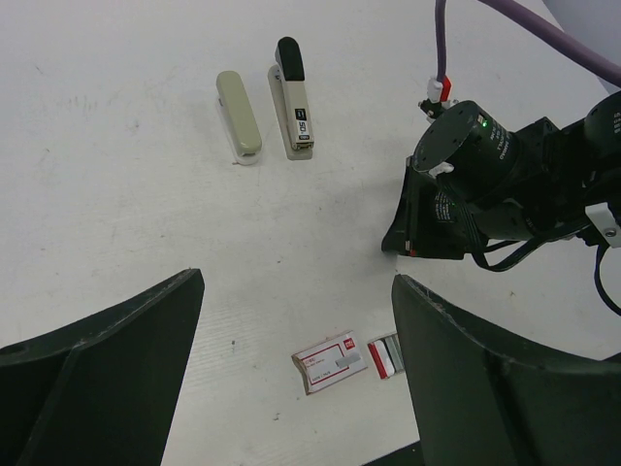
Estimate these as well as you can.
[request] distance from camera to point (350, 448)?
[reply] 14 in
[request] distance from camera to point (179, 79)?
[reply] 19 in
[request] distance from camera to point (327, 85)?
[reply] 21 in
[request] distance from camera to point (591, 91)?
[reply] 27 in
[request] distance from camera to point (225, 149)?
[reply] 18 in
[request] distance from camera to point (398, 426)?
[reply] 15 in
